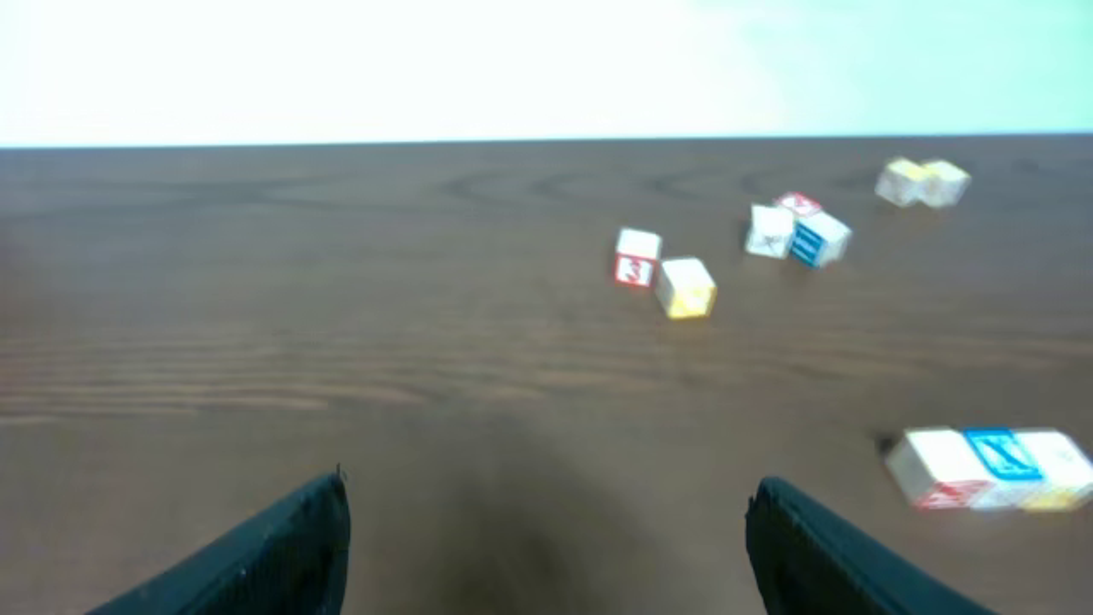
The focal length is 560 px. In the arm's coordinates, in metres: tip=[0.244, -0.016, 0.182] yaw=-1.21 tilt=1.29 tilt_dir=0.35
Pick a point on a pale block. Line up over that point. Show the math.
Pale block: at (772, 219)
Going straight down, the gripper lands: below the picture
Gap right in the picture: about 0.186 m
Gap up in the picture: about 0.332 m
Picture right, in the arm's axes = (cos(yaw), sin(yaw)) = (cos(-1.21), sin(-1.21)) = (0.353, -0.936)
Picture up, in the arm's axes = (-sin(yaw), cos(yaw)) = (0.936, 0.353)
Move = gap right * picture right + gap up * picture up = 0.186 * (0.353, -0.936) + 0.332 * (0.936, 0.353) = (0.376, -0.057) m
New position = tip + move = (0.244, -0.016) + (0.376, -0.057) = (0.620, -0.073) m
Distance to move = sqrt(0.376^2 + (-0.057)^2) = 0.380 m
Lined up to begin with (within 0.02 m)? 0.380 >= 0.02, so no
